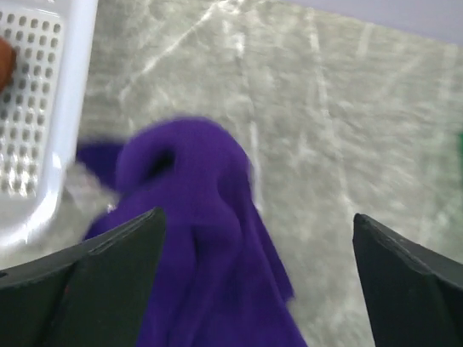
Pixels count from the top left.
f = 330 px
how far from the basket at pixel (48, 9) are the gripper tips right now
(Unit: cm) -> 32.6 centimetres
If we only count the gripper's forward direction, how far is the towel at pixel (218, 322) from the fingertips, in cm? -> 1.9 centimetres
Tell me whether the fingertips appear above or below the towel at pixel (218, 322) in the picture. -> above
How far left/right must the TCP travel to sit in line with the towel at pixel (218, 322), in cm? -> 4.7 centimetres left
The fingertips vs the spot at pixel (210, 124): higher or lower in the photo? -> lower
